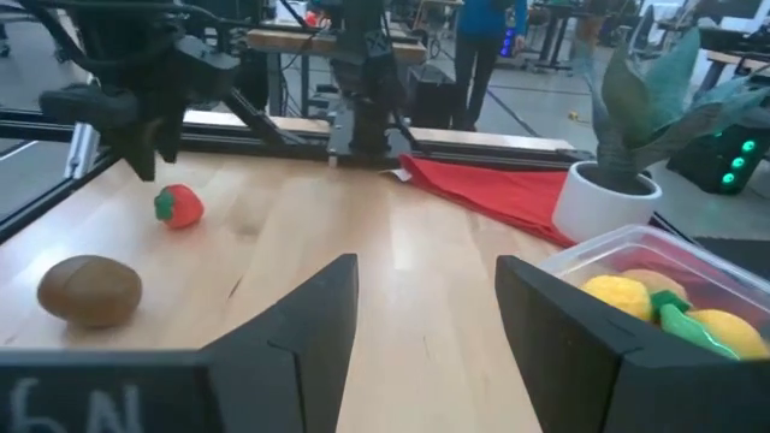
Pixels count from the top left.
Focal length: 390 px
(1) Which lateral direction in the image, right or left, should the red fruit @ (177, 202) be shifted to align with the gripper?
Solution: Right
(2) In this photo, which way must the produce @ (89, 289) travel vertically to reach the red fruit @ (177, 202): up or down?
Solution: Up
(3) which direction does the red fruit @ (177, 202) need to be dragged to reach the plant, right or left?
Solution: Right
